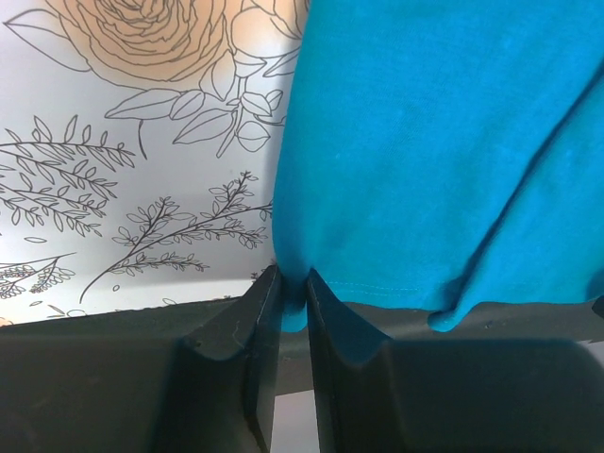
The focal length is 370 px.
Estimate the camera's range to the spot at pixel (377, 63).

9.4 cm, roughly.

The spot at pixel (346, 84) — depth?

The depth is 9.6 cm.

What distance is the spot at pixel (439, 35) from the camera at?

Close to 9.1 cm.

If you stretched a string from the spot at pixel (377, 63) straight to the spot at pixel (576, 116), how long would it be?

Around 7.0 cm, point to point.

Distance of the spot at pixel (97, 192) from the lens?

Its depth is about 10.7 cm.

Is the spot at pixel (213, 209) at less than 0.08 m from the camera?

no

